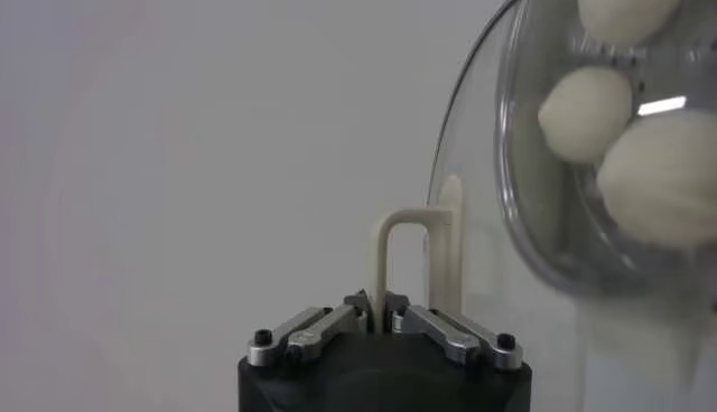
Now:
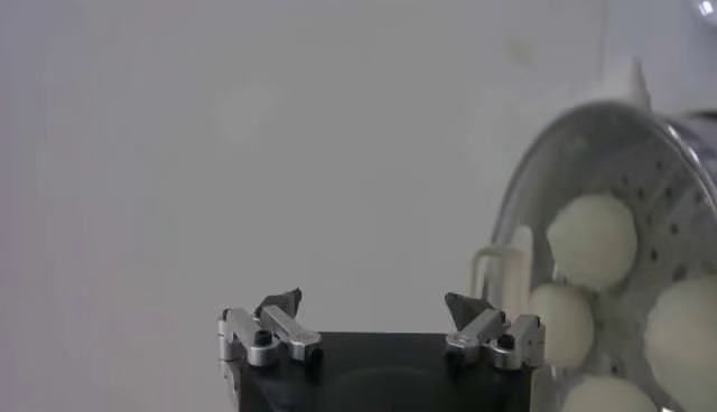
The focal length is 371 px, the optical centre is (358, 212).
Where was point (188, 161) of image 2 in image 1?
[129, 54]
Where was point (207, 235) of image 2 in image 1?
[168, 138]
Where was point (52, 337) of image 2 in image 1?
[15, 277]
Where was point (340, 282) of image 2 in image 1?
[325, 171]
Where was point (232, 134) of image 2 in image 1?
[175, 15]
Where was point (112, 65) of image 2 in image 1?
out of view
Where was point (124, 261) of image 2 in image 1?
[79, 181]
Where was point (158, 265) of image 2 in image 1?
[118, 181]
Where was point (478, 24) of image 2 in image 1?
out of view
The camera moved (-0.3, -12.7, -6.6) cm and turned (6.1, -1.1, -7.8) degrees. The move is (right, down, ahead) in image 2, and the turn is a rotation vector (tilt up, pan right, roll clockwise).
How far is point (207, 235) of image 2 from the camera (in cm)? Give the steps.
In image 1: (168, 138)
Lens distortion: small
Corrected for the turn = (168, 138) rotated by (-6.1, 1.1, 7.8) degrees = (189, 155)
Parallax in y = 155 - 235 = -80 px
Pixels from centre = 155 - 212 = -57 px
Depth = (focal length * move down - pixels from centre * move ahead) / parallax = (371 * (-12.7) - (-57) * (-6.6)) / (-80) = (-4711.7 - 376.2) / (-80) = -5087.9 / (-80) = 63.6 cm
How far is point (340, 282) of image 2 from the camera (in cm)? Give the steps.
In image 1: (325, 171)
Lens distortion: small
Corrected for the turn = (325, 171) rotated by (-6.1, 1.1, 7.8) degrees = (335, 207)
Parallax in y = 207 - 282 = -75 px
Pixels from centre = 207 - 212 = -5 px
Depth = (focal length * move down - pixels from centre * move ahead) / parallax = (371 * (-12.7) - (-5) * (-6.6)) / (-75) = (-4711.7 - 33) / (-75) = -4744.7 / (-75) = 63.3 cm
